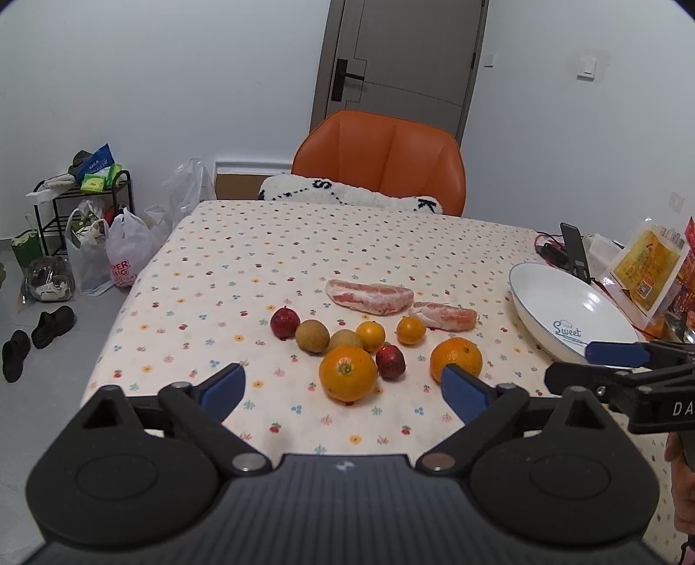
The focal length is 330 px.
The surface at (529, 93) lies at roughly 1098 millimetres from the camera.
Straight-line distance, the surface at (529, 93) to the surface at (493, 296): 1341 millimetres.
The camera is separated from the surface at (268, 422) by 195 millimetres.
Going straight from the surface at (100, 372) to the surface at (543, 370) covers 393 millimetres.
The image puts the surface at (469, 98) at a depth of 1537 millimetres.
The surface at (100, 372) appears at a camera distance of 190 millimetres.
